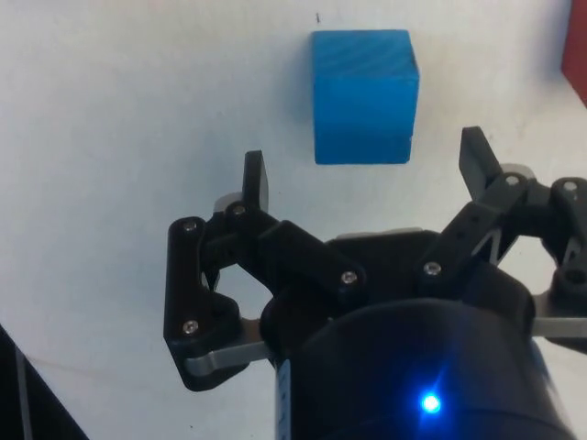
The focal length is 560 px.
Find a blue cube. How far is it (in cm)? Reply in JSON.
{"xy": [365, 69], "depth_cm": 26.0}
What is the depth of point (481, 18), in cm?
28.5
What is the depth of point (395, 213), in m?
0.377
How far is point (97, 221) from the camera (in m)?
0.393
